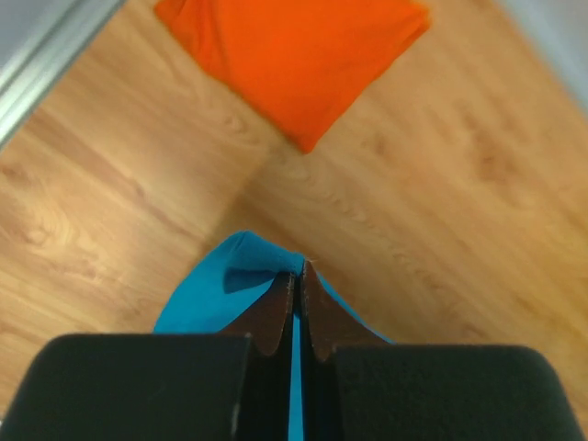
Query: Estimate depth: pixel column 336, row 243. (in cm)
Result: 42.4 cm from the camera.
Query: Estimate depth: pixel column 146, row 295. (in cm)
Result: 37.1 cm from the camera.
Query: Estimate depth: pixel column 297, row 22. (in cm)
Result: 35.0 cm from the camera.
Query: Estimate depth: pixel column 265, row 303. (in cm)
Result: 9.9 cm from the camera.
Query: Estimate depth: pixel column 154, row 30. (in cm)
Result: 34.1 cm from the camera.
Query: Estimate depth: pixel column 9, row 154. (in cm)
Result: 32.2 cm from the camera.
